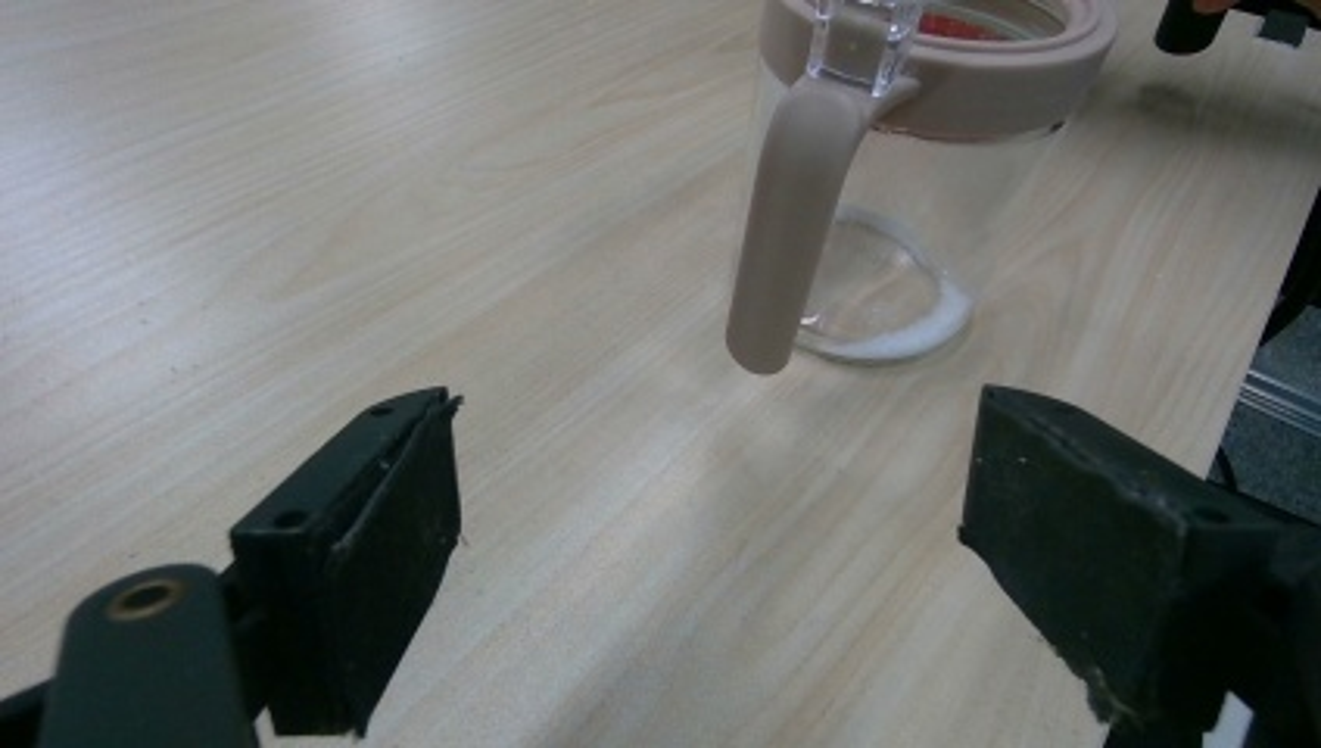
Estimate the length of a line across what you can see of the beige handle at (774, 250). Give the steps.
True size ≈ 6.5 cm
Endpoints: (730, 344), (851, 88)
Apparent size = sqrt((851 - 730)^2 + (344 - 88)^2) = 283 px
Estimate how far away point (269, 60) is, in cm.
32.4
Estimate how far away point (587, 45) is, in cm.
35.0
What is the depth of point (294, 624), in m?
0.064
